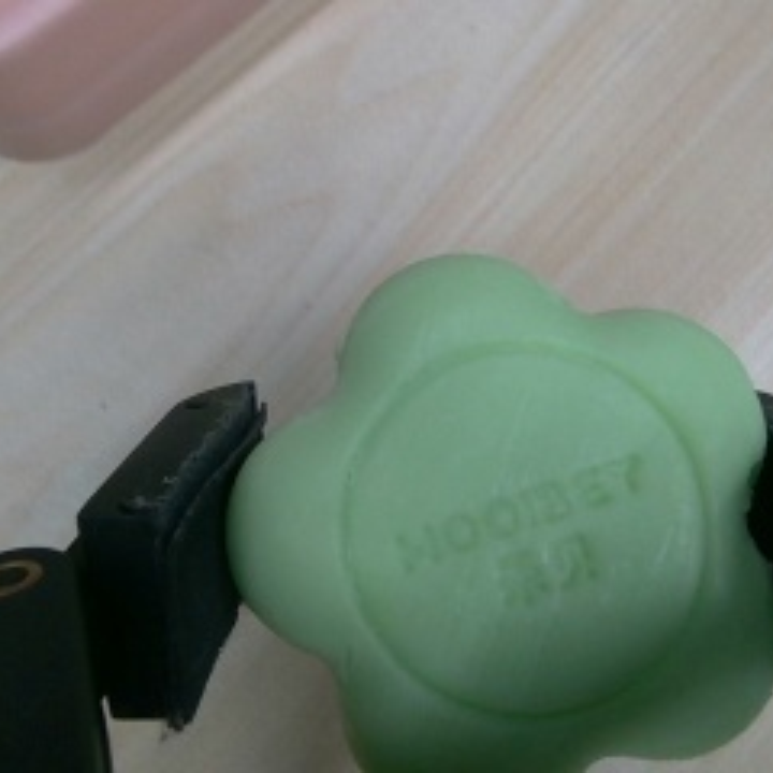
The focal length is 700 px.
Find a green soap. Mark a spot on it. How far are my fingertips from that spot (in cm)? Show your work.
Where the fingertips would meet: pixel (481, 433), depth ≈ 11.4 cm
Green soap: pixel (491, 545), depth ≈ 7.2 cm
Forward = object depth − fingertip depth = 7.2 − 11.4 = -4.2 cm
Right of the fingertips ≈ -0.2 cm
Down from the fingertips ≈ 0.9 cm
Total distance = √(forward² + right² + down²) = √((-4.2)² + (-0.2)² + 0.9²) = 4.3 cm
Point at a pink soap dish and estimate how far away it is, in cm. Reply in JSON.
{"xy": [37, 69], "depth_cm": 13.1}
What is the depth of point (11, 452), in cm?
14.4
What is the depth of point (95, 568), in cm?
6.7
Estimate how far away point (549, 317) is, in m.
0.08
